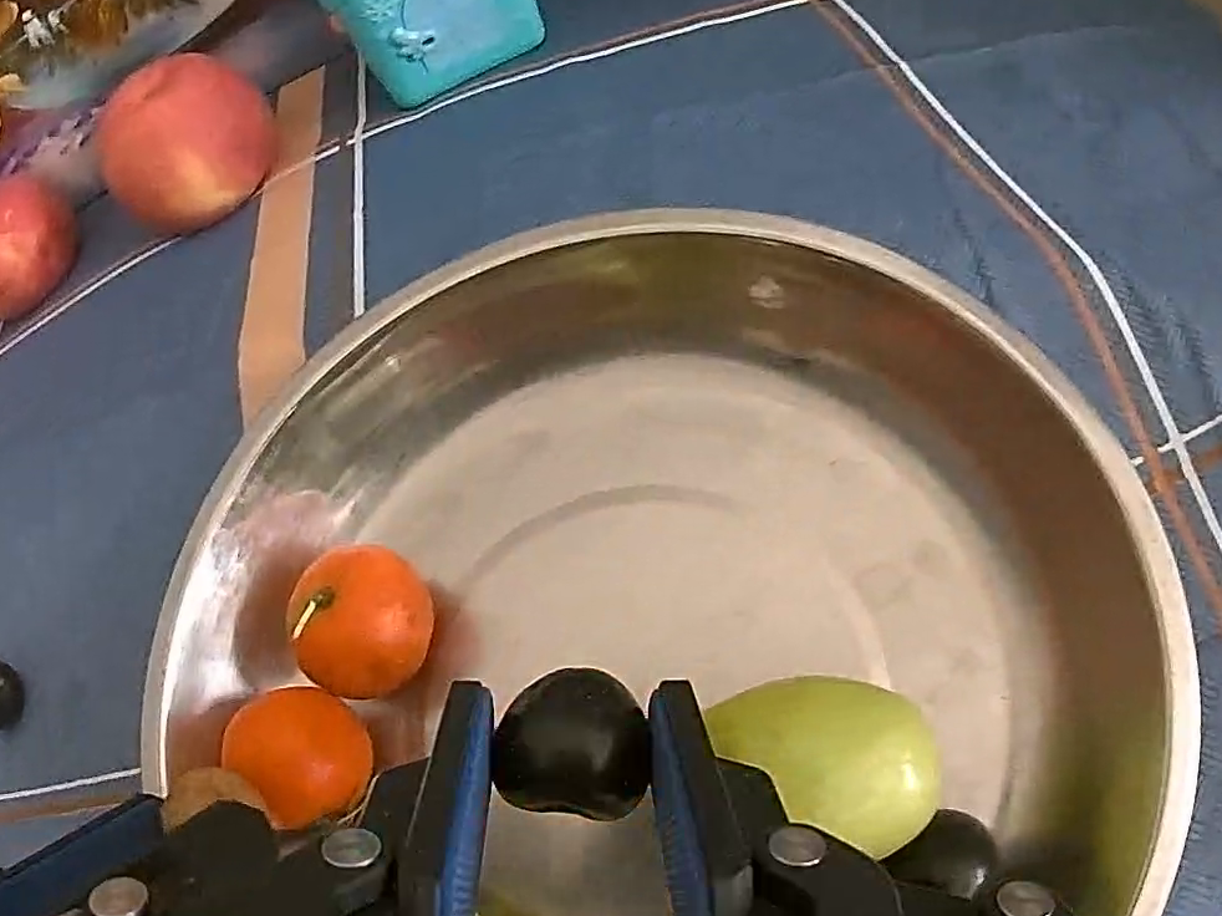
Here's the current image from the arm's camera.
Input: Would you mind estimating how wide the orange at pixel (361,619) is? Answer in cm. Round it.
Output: 3 cm
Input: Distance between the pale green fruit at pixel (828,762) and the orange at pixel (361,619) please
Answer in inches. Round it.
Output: 4 in
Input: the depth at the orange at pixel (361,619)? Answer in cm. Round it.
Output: 16 cm
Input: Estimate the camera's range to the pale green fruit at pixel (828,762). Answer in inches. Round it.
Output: 5 in
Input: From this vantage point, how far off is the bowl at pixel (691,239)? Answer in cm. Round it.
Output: 17 cm
